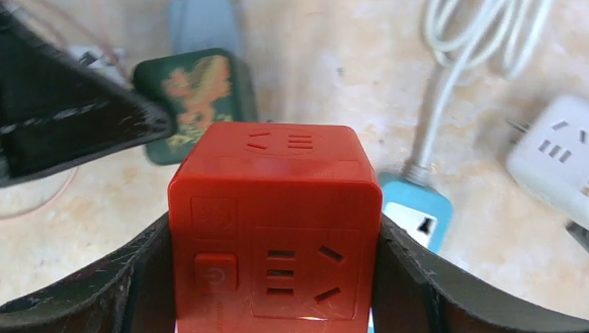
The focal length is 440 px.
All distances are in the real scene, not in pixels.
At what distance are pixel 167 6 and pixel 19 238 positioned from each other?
0.686 ft

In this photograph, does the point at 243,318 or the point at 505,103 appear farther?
the point at 505,103

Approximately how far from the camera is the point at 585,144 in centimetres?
24.2

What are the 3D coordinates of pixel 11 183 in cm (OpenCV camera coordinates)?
(-12.0, 0.7, 18.3)

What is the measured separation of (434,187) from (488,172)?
38mm

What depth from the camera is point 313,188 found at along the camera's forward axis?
0.11 meters

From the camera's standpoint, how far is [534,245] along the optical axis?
310 mm

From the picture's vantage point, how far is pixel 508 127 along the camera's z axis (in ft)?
0.99

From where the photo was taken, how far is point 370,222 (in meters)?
0.12

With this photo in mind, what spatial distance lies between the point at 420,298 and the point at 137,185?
0.894 ft

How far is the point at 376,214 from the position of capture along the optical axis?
11.8cm

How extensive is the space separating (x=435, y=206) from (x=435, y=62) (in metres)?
0.10

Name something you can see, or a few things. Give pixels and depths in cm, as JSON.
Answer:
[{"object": "red cube plug", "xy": [274, 232], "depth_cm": 11.9}, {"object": "white cube adapter", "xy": [583, 160], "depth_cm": 23.9}]

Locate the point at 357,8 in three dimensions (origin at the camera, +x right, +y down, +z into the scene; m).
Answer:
(0.043, -0.108, 0.299)

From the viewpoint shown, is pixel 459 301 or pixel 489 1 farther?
pixel 489 1

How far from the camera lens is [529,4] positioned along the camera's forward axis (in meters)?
0.28

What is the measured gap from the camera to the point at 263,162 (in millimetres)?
124
